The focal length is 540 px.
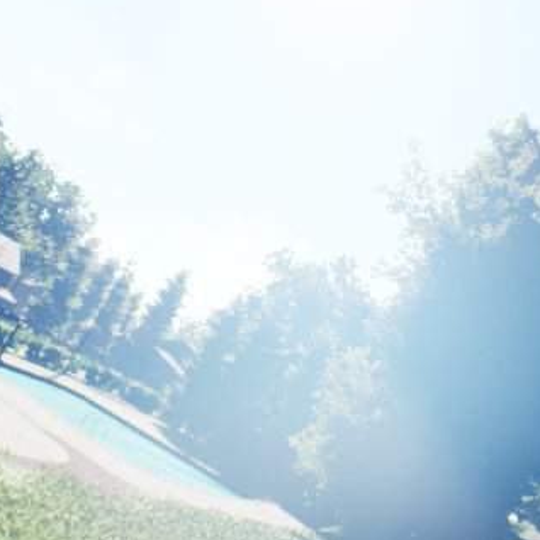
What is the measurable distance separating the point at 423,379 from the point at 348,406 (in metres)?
3.65

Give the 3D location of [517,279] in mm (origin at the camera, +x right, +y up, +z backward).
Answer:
(10709, -374, -22612)

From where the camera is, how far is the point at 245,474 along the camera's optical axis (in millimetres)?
39172

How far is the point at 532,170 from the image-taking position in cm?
2767

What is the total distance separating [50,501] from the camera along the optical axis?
1418 centimetres

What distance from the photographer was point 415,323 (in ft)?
83.3

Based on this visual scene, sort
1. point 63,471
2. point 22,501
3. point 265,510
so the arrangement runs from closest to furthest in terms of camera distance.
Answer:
1. point 22,501
2. point 63,471
3. point 265,510

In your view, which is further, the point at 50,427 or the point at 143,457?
the point at 143,457

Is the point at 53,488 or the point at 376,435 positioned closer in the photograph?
the point at 53,488

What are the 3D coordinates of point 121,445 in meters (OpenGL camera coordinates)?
(-9.44, -11.31, -37.64)

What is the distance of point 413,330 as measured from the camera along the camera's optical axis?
26.5m

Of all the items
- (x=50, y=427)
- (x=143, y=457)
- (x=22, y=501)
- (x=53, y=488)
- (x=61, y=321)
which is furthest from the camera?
(x=61, y=321)

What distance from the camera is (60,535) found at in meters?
12.2

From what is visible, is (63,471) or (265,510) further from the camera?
(265,510)

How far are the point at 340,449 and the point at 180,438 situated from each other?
66.4 ft

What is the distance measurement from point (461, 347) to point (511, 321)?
259cm

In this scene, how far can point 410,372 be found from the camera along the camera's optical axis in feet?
83.5

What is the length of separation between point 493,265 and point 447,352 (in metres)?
5.23

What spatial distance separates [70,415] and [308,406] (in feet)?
56.1

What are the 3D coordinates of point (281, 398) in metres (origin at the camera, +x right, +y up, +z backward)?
(1.07, -9.36, -41.32)

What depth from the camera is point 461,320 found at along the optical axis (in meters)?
24.5

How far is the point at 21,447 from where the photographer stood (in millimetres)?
18245

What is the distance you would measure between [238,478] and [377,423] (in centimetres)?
1554
